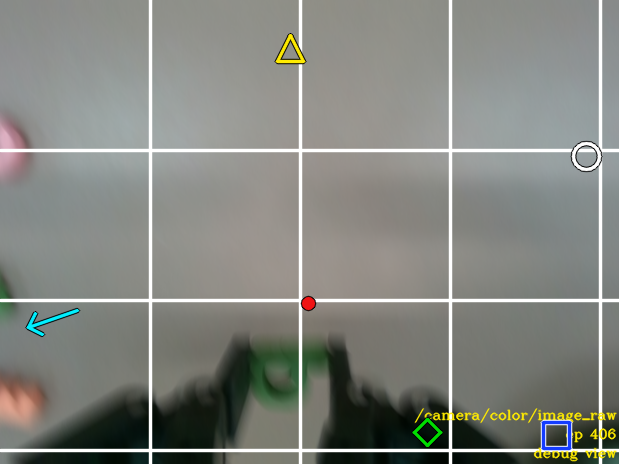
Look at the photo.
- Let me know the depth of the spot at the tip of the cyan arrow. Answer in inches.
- 8.4 in
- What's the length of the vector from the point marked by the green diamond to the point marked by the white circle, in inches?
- 6.8 in
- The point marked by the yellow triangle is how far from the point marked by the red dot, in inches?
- 5.2 in
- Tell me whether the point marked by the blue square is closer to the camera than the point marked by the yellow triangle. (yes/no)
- no
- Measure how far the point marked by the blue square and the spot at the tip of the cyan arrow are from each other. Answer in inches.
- 12.4 in
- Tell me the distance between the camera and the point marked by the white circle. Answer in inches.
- 7.5 in
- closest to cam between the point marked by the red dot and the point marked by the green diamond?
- the point marked by the green diamond
